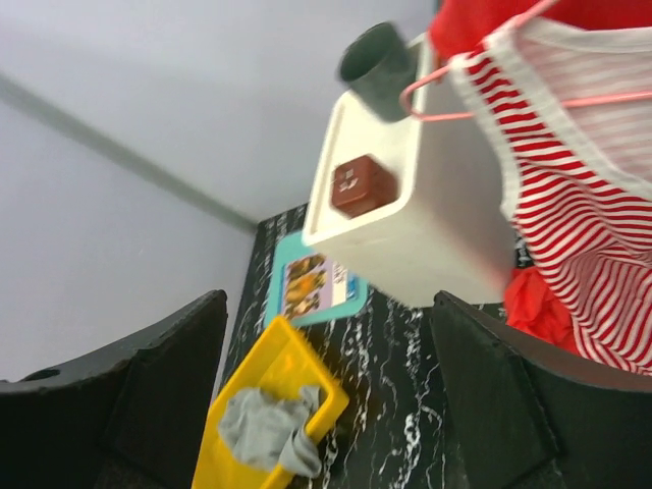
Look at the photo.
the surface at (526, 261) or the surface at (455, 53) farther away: The surface at (526, 261).
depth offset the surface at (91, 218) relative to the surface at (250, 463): 13.2 cm.
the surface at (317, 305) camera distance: 84.2 cm.
